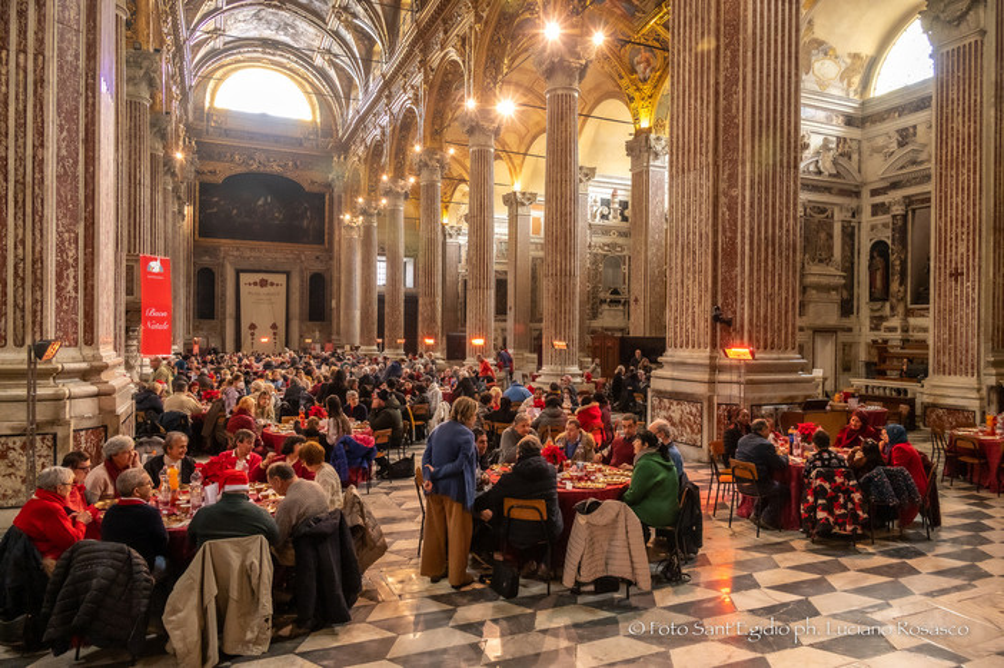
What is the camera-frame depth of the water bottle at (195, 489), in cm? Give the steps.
Edge pixels: (196, 471), (196, 511)
Physical size across the view ≈ 27.0 cm
Size in pixels = 511 - 471 = 40 px
Focal length ≈ 690 px
Distance from the camera = focal length × physical size / size in pixels = 690 × 27.0 / 40 = 465.8 cm
